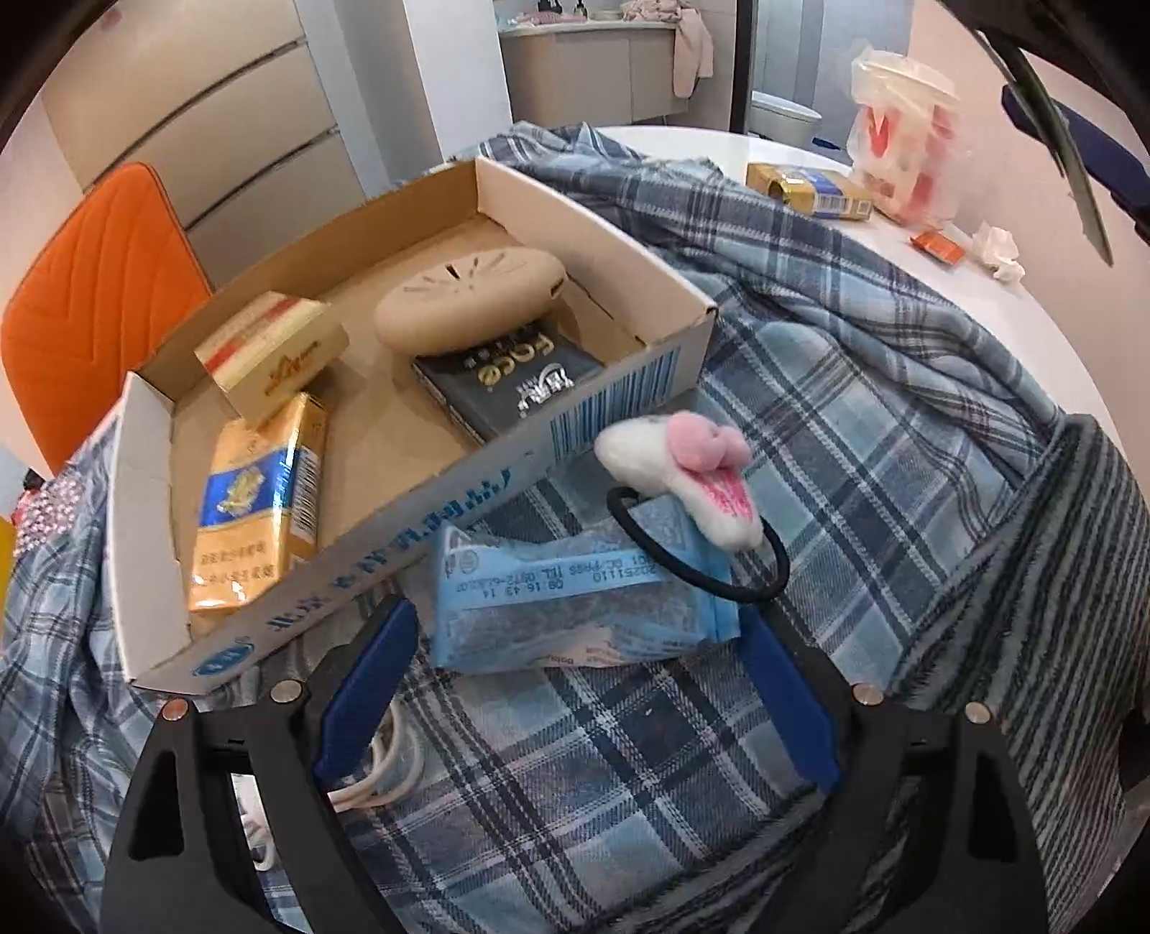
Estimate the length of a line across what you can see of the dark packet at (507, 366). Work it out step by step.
True size ≈ 4.7 cm
Edges: (444, 407), (558, 334)
Size in pixels = √((558 − 444)² + (407 − 334)²) = 135 px
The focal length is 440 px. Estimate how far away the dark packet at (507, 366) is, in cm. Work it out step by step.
Distance = focal length × true size / size in pixels = 440 × 4.7 / 135 = 15.3 cm
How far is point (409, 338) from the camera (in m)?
0.14
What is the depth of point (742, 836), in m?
0.09
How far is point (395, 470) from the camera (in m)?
0.15
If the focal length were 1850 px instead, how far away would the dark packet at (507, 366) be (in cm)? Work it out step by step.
Distance = focal length × true size / size in pixels = 1850 × 4.7 / 135 = 64.4 cm
